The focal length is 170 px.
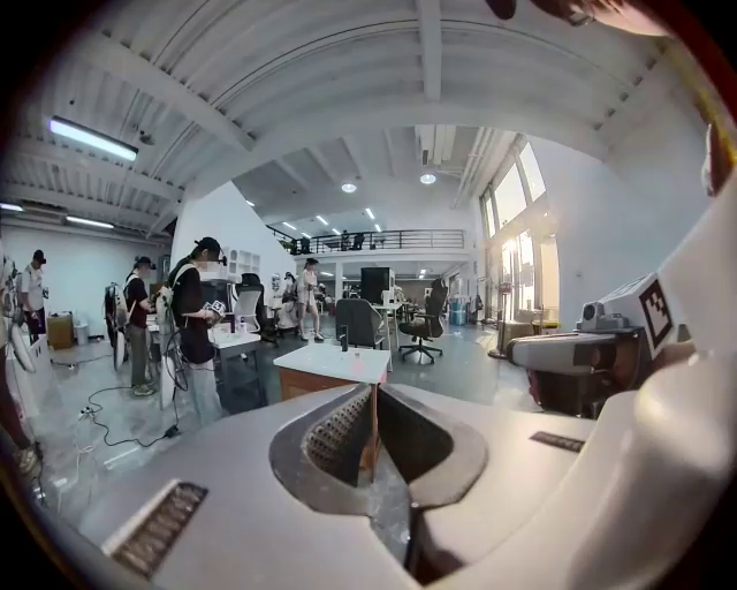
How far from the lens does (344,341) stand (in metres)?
1.17

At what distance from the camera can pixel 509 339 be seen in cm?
228.4

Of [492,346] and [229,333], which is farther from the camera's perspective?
[492,346]

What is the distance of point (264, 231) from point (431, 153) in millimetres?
5533

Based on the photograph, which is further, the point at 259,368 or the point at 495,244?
the point at 495,244

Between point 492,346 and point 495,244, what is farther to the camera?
point 495,244

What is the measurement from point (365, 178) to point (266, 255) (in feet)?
16.21

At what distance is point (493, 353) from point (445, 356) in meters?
0.79

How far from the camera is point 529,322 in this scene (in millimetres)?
2248

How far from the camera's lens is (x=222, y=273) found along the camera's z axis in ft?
10.18

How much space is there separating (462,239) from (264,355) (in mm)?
7123

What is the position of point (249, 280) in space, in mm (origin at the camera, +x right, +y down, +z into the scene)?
(-1781, -265, 2268)

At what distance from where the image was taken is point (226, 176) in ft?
5.49

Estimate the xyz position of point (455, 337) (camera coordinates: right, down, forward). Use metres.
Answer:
(1.892, 0.857, 3.604)

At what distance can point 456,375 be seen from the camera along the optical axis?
70.40 inches

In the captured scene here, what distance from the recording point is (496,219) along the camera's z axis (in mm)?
4139

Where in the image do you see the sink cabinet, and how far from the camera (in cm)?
(301, 383), 89.3 cm

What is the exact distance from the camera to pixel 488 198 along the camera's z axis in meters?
4.62
